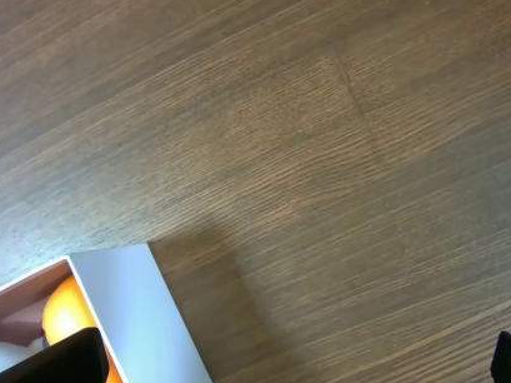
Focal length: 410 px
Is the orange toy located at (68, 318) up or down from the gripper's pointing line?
down
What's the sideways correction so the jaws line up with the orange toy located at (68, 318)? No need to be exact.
left: 0.15 metres
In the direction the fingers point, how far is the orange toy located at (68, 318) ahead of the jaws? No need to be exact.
0.13 metres
